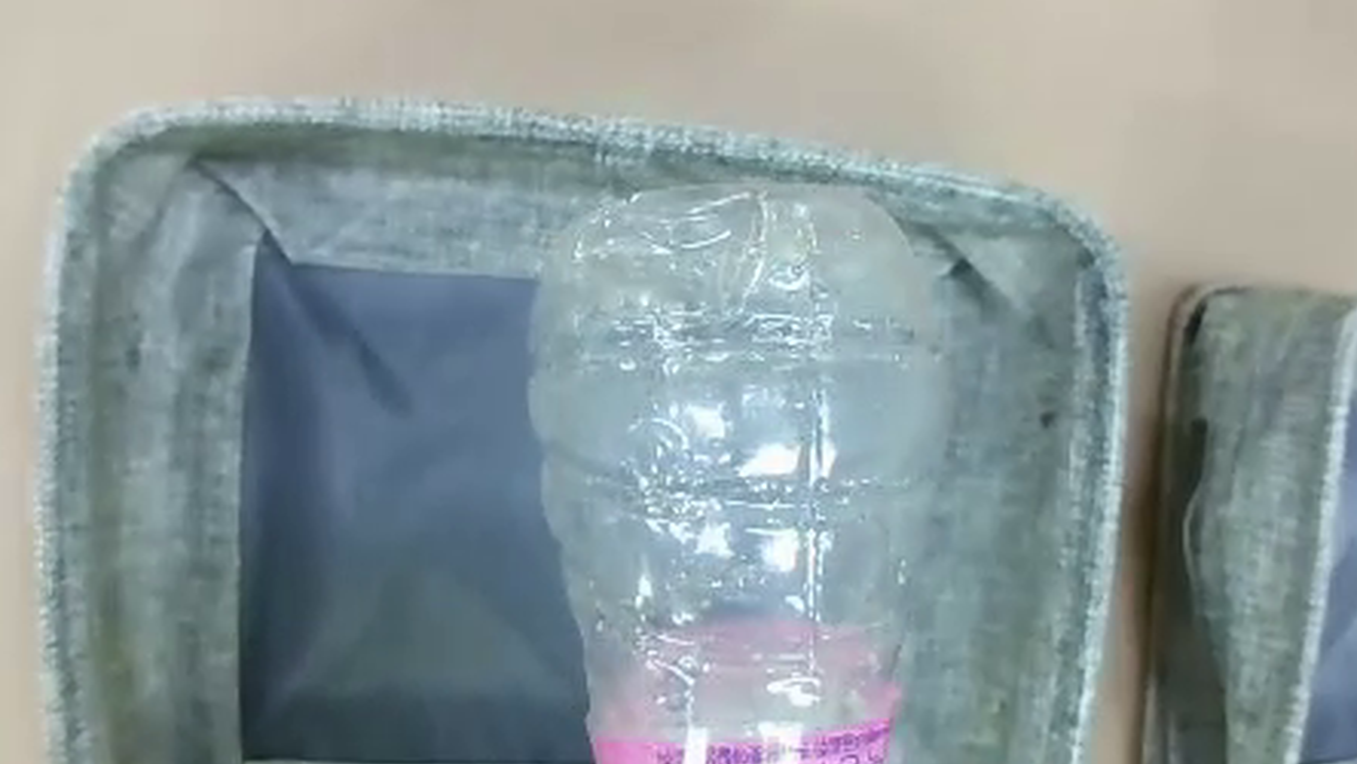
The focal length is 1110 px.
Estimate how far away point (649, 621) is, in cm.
11.2
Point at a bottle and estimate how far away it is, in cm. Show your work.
Pixel: (741, 383)
Edge pixels: (576, 612), (903, 612)
Size in the image = 903 - 576 = 327 px
Real size ≈ 3.4 cm
Depth = focal length * real size / size in the image = 1110 * 3.4 / 327 = 11.5 cm
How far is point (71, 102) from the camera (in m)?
0.305
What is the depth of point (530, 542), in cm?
34.5
